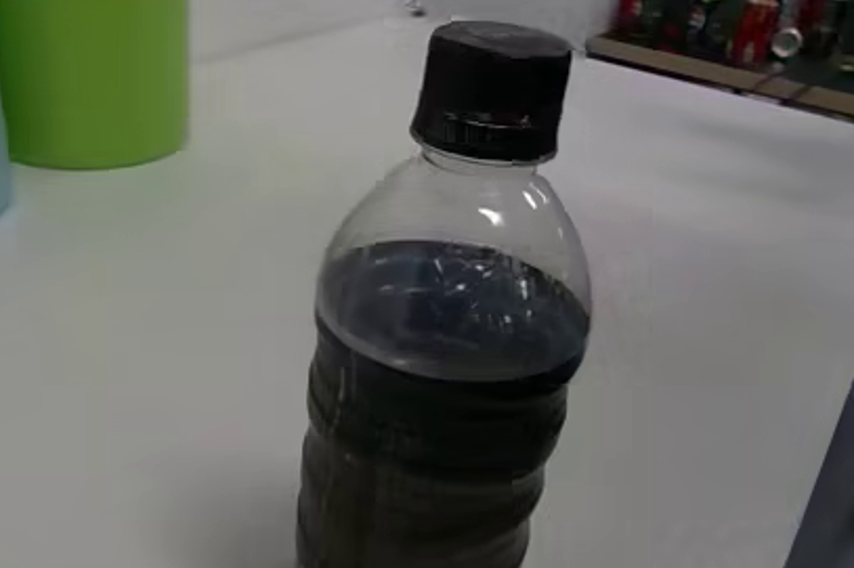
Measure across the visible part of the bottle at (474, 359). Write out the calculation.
Physical size: about 6.3 cm
Edge pixels: (316, 346), (577, 368)
Apparent size = sqrt((577 - 316)^2 + (368 - 346)^2) = 262 px
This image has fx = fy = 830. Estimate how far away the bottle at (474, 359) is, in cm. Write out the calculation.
Distance = focal length * physical size / apparent size = 830 * 6.3 / 262 = 20.0 cm
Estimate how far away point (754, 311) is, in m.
0.47
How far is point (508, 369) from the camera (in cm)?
18.2
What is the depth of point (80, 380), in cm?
36.5
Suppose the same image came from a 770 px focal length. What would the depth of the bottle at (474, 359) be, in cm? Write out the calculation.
Distance = focal length * physical size / apparent size = 770 * 6.3 / 262 = 18.5 cm
